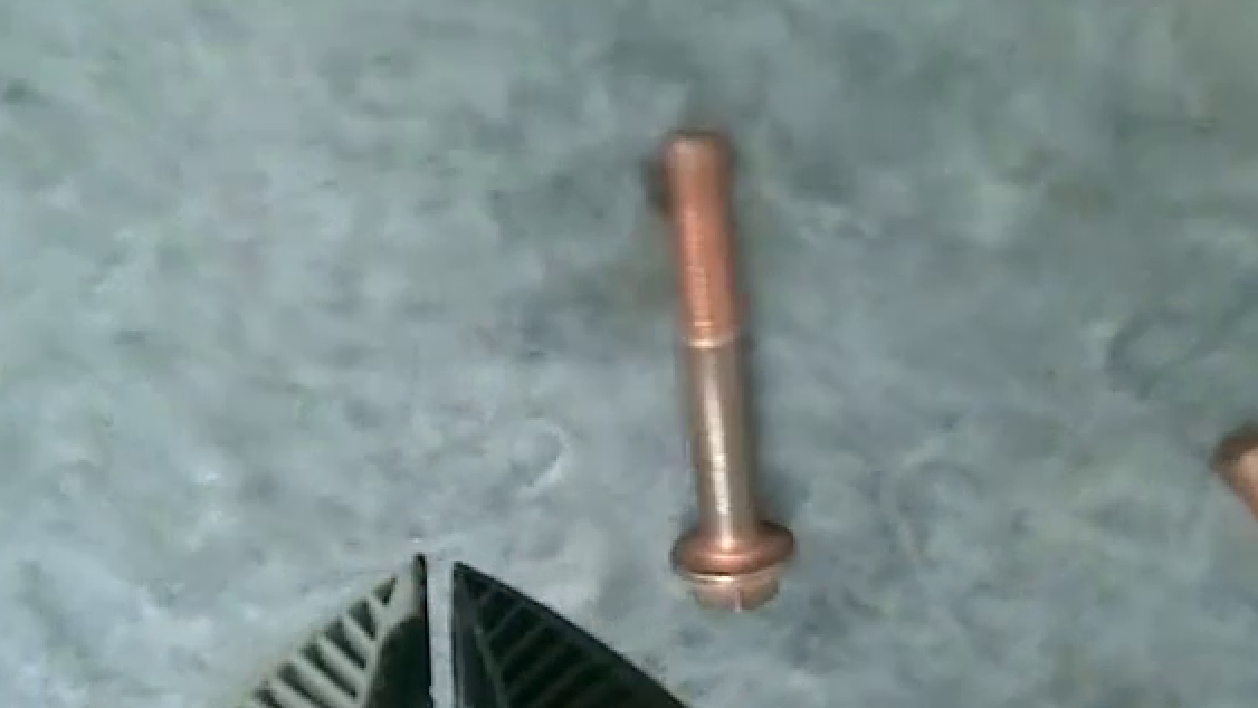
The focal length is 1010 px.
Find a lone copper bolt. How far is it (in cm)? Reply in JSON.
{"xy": [711, 371], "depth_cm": 15.0}
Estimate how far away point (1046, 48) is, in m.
0.132
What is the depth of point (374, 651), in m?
0.113
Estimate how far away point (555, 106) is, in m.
0.134
